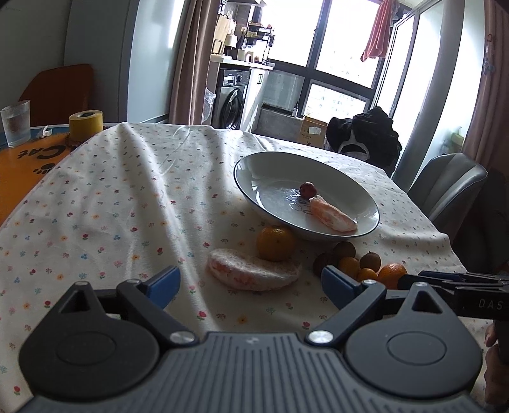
If the robot picked up the yellow tape roll, it would carry it to the big peeled fruit wedge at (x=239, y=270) by moving it to the right in the frame.
Sliding the small red fruit at (x=308, y=191) over to the yellow tape roll would move it in the image in this vertical direction: up.
Considering only the image's vertical axis, the way the big peeled fruit wedge lies from the big white bowl at (x=269, y=179) is down.
